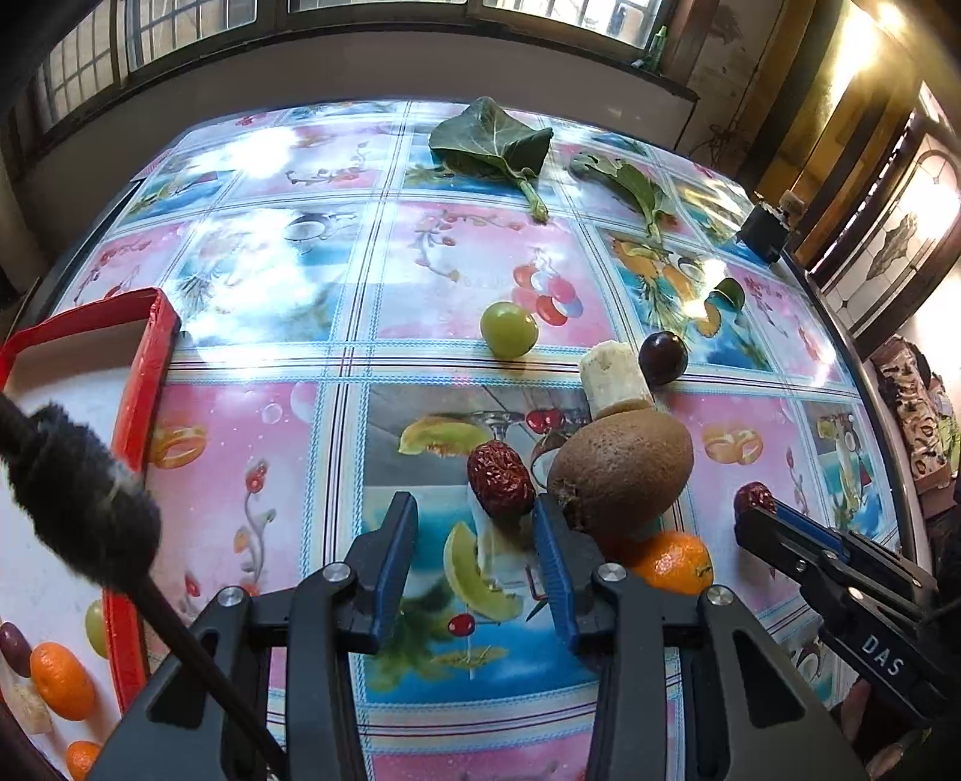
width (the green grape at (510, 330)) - 2.3 cm
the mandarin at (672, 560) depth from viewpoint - 10.4 cm
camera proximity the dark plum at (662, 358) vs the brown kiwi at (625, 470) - The brown kiwi
